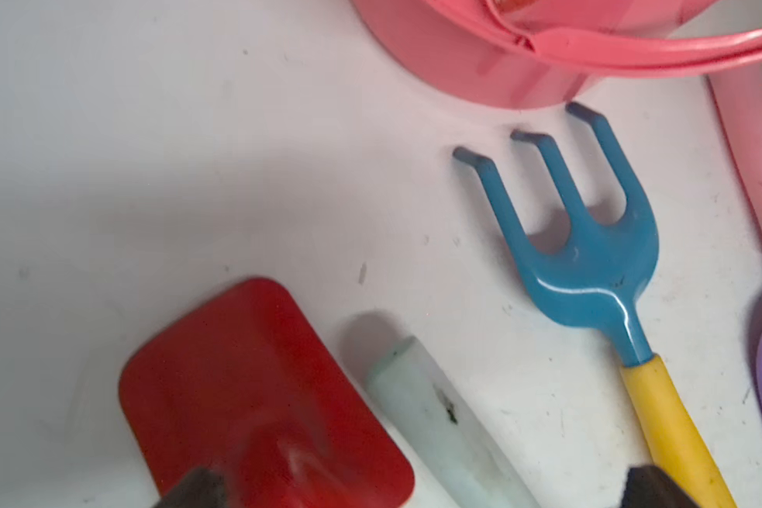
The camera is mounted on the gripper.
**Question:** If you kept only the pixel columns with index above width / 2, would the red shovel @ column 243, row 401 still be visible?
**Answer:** no

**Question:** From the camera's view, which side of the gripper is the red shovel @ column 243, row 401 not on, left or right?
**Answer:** right

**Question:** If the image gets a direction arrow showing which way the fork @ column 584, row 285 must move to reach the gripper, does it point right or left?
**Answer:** left

